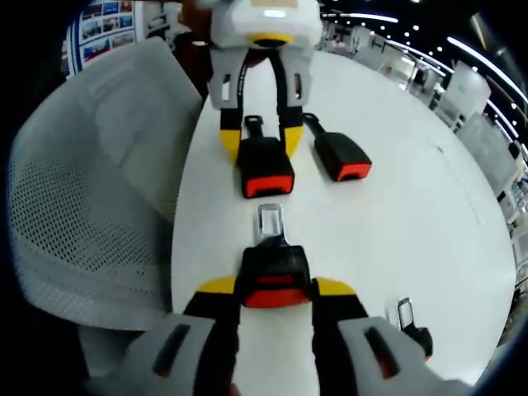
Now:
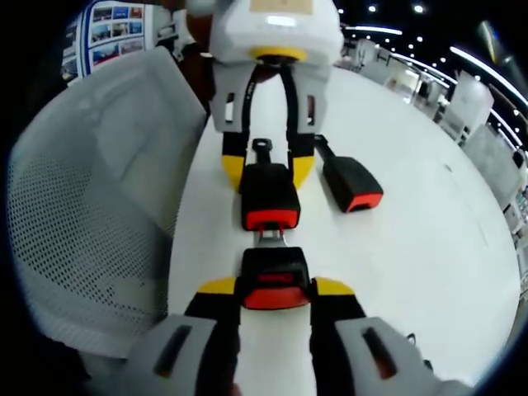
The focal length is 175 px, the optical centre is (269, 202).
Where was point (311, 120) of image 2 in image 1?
[299, 95]
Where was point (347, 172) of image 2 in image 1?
[337, 144]
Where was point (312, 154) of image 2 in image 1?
[301, 125]
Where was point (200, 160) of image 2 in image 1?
[199, 139]
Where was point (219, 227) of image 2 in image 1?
[218, 196]
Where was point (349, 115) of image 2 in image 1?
[340, 97]
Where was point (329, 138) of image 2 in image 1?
[319, 117]
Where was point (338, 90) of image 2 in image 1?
[331, 74]
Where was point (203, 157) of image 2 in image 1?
[201, 136]
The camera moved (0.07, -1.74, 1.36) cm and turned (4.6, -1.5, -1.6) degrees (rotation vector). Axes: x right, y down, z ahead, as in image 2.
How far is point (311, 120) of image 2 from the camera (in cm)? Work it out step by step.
Same point in image 1: (299, 95)
Lens distortion: too large to triangulate
Depth: about 13.9 cm
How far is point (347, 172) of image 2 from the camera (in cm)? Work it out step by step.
Same point in image 1: (337, 144)
Lens distortion: too large to triangulate
Depth: about 18.0 cm
